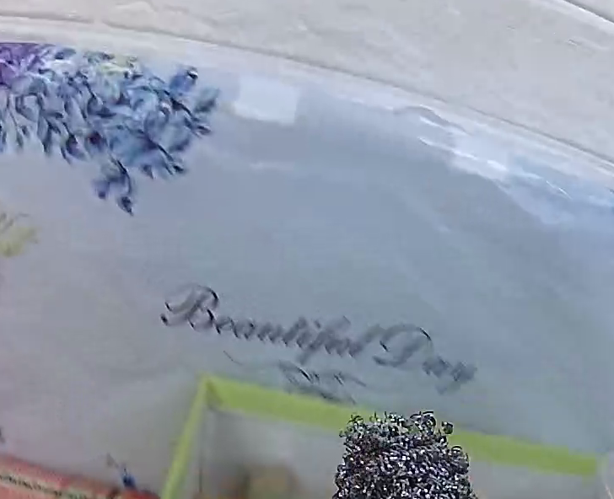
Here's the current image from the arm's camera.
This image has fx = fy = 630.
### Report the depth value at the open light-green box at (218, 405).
About 34.1 cm.

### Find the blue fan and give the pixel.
No blue fan in view, so I can't say.

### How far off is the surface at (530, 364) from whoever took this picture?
About 32.6 cm.

